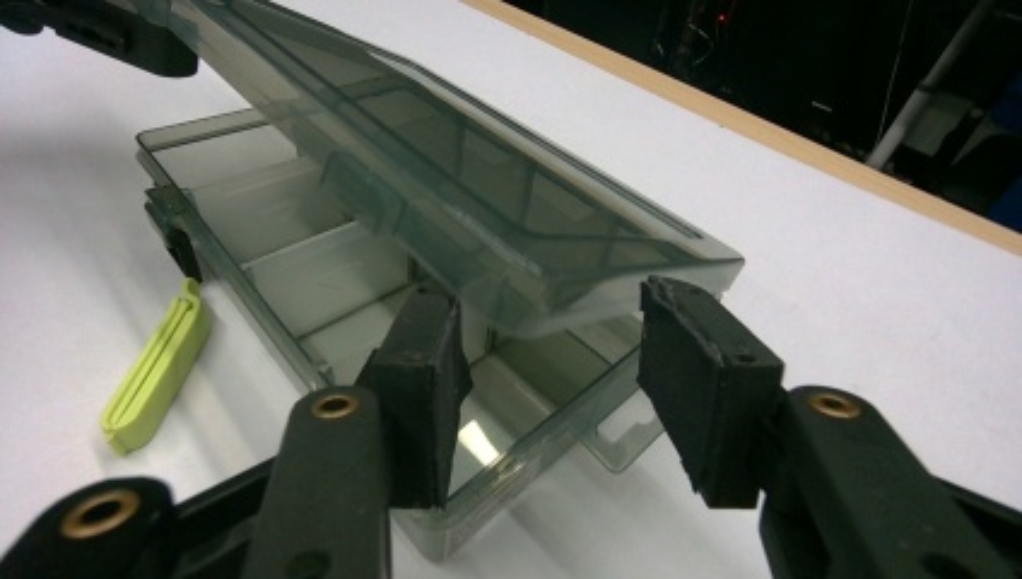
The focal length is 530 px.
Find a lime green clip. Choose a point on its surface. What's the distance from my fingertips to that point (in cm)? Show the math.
Where the fingertips would meet: at (551, 319), depth ≈ 11.2 cm
Lime green clip: at (148, 392), depth ≈ 15.8 cm
Forward = object depth − fingertip depth = 15.8 − 11.2 = 4.6 cm
Right of the fingertips ≈ -11.9 cm
Down from the fingertips ≈ 2.5 cm
Distance = √(forward² + right² + down²) = √(4.6² + (-11.9)² + 2.5²) = 13.0 cm
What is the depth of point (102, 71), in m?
0.327
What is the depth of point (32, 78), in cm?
31.0
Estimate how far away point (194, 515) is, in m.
0.061
